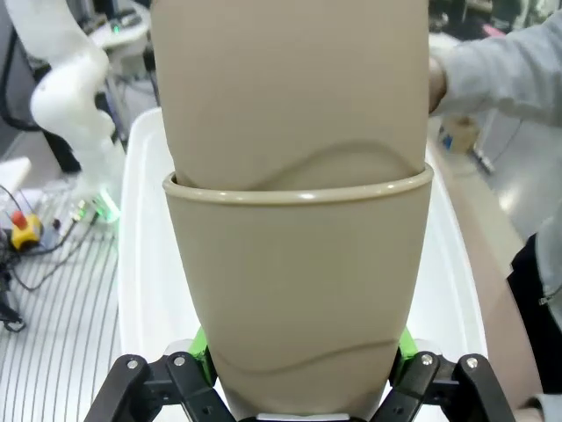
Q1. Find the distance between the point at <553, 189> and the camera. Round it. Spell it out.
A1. One hundred ninety-one centimetres

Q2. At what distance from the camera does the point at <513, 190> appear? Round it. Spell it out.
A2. One hundred ninety centimetres

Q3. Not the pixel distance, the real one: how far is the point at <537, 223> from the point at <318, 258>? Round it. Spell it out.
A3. Two hundred forty centimetres

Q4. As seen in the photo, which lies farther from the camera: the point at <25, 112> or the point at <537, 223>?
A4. The point at <25, 112>

